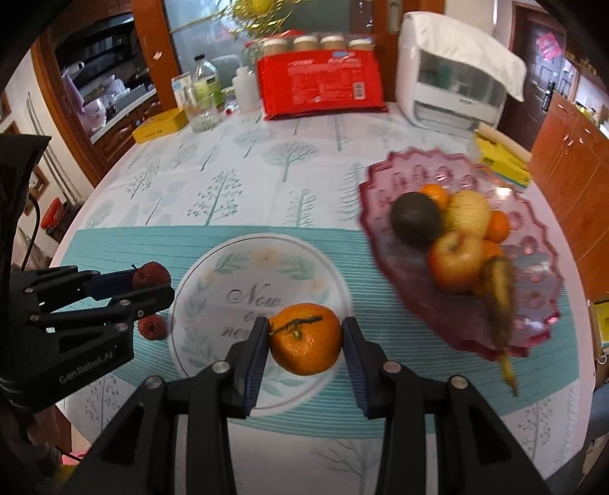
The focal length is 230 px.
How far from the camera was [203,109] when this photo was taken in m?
0.436

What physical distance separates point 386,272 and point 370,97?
478 millimetres

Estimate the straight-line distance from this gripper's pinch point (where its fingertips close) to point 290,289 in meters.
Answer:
0.115

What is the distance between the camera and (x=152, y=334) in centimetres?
20.1

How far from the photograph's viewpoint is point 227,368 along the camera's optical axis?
0.249ft

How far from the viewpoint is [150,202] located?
346 millimetres

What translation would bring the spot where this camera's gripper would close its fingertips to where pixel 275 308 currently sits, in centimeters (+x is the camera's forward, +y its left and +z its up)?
(10.3, 3.2, -1.1)

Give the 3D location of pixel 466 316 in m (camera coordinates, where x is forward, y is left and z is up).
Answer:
(0.182, -0.156, -0.053)

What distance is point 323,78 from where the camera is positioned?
0.389 metres

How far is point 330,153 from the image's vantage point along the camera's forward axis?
37.0cm

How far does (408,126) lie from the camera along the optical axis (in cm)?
42.8

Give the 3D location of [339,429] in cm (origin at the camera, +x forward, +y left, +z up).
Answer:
(16.7, -3.1, -14.9)

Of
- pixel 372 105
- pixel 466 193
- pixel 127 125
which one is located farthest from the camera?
pixel 127 125

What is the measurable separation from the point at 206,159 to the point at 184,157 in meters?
0.073

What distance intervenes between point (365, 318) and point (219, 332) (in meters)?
0.150

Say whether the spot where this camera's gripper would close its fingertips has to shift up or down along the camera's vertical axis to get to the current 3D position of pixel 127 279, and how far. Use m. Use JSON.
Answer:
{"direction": "up", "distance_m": 0.023}

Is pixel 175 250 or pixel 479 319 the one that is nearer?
pixel 479 319

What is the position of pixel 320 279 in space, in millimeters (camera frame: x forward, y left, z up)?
(247, -16, -18)

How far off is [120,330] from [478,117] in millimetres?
656

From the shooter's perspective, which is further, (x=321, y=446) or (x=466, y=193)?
(x=466, y=193)

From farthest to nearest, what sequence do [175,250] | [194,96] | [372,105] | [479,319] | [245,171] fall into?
1. [194,96]
2. [372,105]
3. [245,171]
4. [175,250]
5. [479,319]

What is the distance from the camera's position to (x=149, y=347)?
213 millimetres

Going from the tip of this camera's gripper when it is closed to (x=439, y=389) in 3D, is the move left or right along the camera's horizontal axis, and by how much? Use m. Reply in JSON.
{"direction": "right", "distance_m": 0.048}

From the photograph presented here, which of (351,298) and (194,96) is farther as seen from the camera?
(194,96)

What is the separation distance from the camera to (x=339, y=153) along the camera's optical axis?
369 millimetres

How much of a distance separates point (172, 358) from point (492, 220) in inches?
15.81

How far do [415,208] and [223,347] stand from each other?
0.231 m
